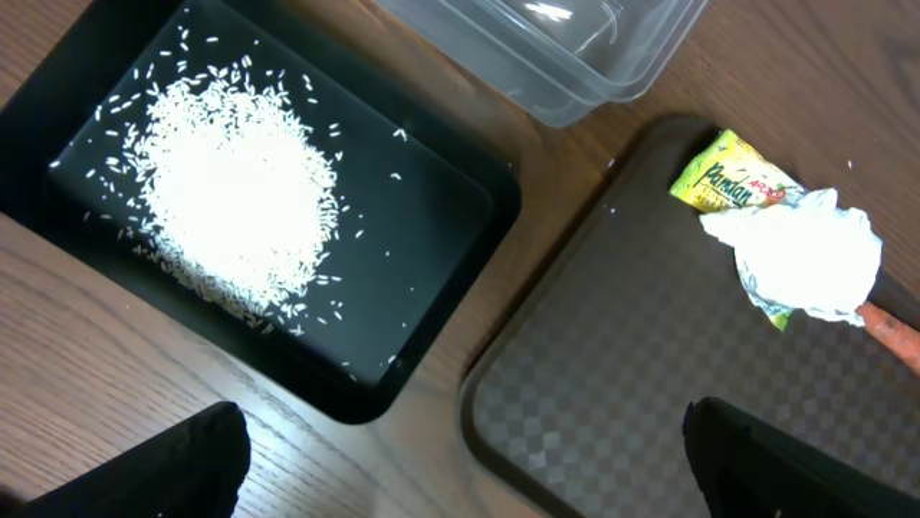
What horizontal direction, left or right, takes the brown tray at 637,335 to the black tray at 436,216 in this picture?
Left
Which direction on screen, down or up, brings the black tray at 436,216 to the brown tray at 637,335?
Down
